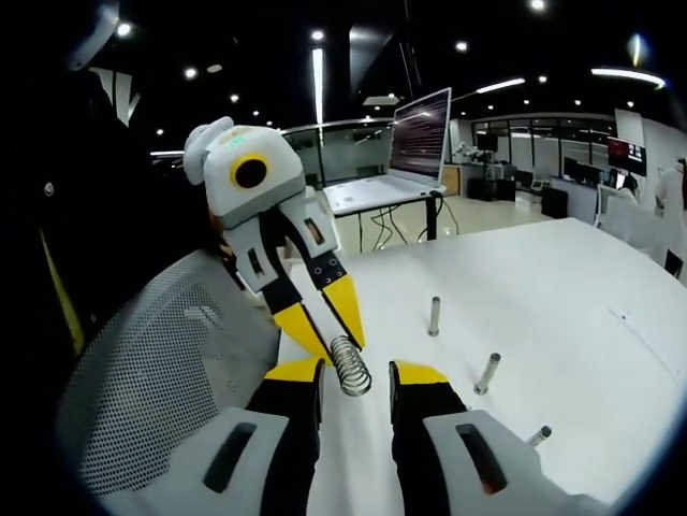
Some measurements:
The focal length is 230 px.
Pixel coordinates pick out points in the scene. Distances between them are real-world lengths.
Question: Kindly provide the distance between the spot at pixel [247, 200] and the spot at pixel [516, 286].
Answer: Roughly 44.4 centimeters in a straight line.

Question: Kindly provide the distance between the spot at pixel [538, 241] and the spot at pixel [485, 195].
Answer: Roughly 447.2 centimeters in a straight line.

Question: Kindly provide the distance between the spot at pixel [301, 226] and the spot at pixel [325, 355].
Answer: Roughly 9.5 centimeters in a straight line.

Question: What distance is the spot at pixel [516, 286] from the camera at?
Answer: Depth: 34.7 centimeters.

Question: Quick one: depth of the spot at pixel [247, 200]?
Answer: That's 14.7 centimeters.

